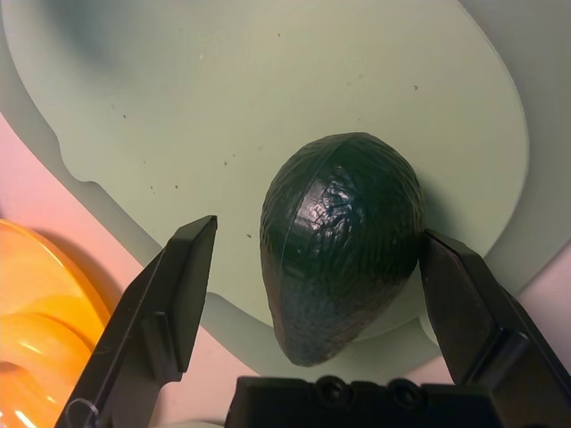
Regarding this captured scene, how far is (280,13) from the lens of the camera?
0.492 feet

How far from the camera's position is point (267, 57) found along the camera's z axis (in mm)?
157

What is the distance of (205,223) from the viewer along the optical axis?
4.61 inches

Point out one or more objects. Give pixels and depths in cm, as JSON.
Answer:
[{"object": "mat", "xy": [268, 98], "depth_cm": 16.1}, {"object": "avocado", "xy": [343, 241], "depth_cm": 9.7}]

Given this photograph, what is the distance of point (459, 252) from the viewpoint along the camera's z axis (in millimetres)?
99

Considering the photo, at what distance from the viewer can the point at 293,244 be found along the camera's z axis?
10.2 centimetres

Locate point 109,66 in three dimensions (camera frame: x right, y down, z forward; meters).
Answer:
(-0.099, -0.085, 0.199)

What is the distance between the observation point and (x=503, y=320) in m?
0.08

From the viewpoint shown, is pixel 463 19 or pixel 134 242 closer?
pixel 463 19

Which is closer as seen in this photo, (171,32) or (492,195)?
(492,195)

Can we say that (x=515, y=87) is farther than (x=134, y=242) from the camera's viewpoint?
No

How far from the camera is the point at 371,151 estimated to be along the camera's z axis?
0.11 m

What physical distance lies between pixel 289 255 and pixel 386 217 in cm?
3.0

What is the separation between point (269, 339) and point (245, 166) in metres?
0.10

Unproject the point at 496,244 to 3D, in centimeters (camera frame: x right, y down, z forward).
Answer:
(8.1, 1.1, 13.3)

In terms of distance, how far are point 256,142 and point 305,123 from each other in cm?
2.7

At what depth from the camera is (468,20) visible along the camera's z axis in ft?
0.40

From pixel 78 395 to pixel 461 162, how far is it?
13.5 centimetres
